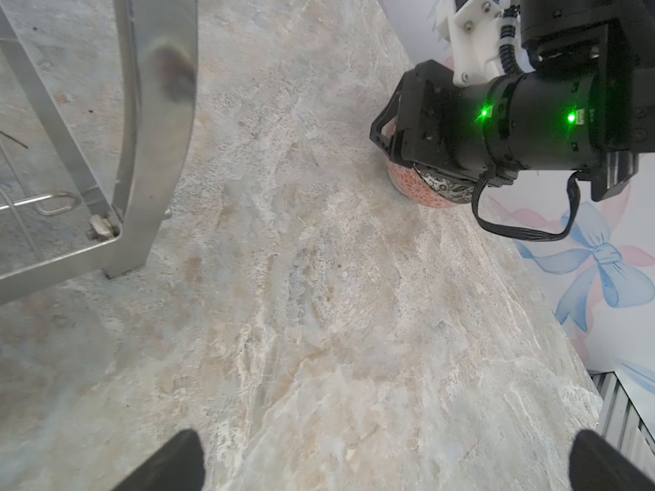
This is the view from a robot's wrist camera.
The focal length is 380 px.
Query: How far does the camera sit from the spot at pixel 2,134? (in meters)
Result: 0.241m
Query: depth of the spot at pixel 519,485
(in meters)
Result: 0.332m
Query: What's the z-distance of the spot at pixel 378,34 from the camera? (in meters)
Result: 0.476m
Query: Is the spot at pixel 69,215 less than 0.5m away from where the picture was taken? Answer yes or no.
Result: yes
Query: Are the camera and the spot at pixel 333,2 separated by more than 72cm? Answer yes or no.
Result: no
